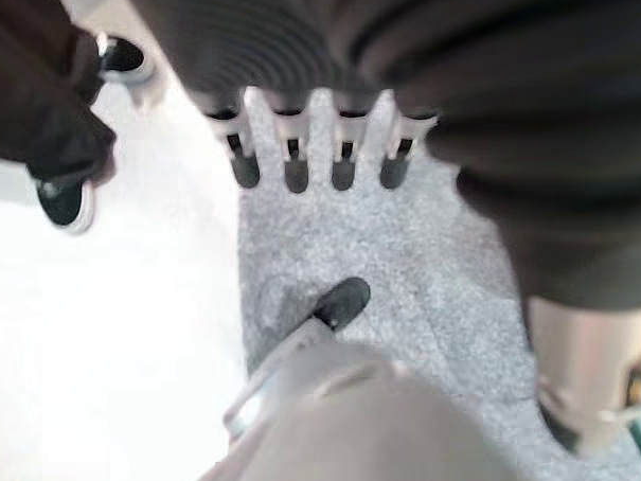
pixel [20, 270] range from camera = 0.67 meters
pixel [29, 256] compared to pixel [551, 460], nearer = pixel [551, 460]
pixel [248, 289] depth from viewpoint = 0.64 meters
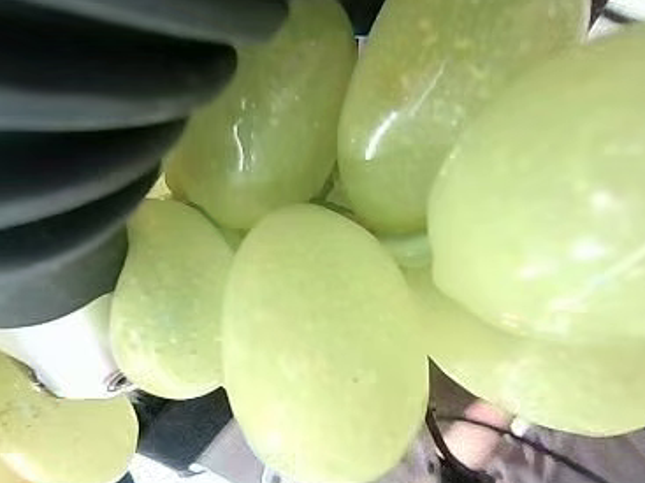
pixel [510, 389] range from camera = 0.09 meters
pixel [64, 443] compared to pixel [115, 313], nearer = pixel [115, 313]
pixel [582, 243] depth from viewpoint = 0.06 meters
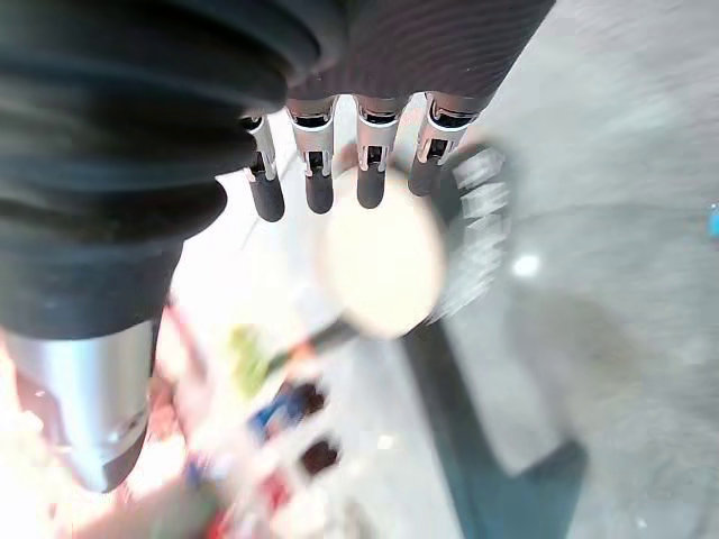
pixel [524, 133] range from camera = 0.62 meters
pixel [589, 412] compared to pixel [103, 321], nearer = pixel [103, 321]
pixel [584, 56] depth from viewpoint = 0.53 meters
